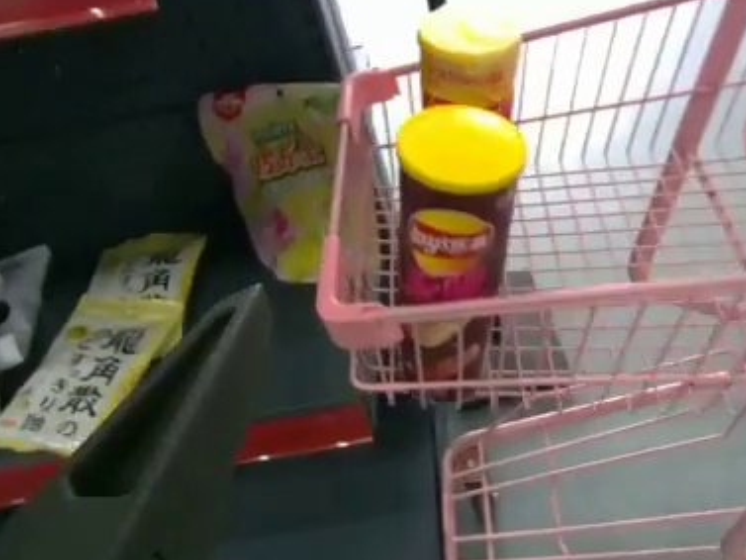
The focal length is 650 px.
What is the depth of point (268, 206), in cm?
67.7
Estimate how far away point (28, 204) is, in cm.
75.1
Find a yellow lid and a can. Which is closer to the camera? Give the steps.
Yellow lid: pixel (460, 143), depth: about 33.2 cm
Can: pixel (469, 42), depth: about 41.1 cm
Depths: 33.2 < 41.1
Answer: yellow lid
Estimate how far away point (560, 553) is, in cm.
103.1
